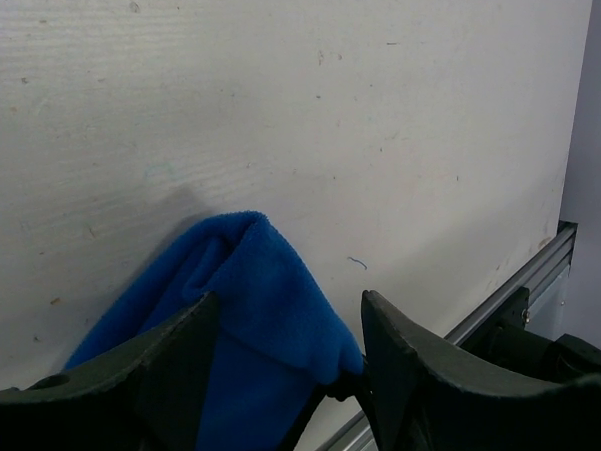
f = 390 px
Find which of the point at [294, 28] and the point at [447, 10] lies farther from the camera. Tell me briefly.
The point at [447, 10], by depth.
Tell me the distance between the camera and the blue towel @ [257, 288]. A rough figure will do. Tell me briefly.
Around 7 inches.
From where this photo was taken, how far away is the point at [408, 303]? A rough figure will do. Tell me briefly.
Looks like 13 inches.
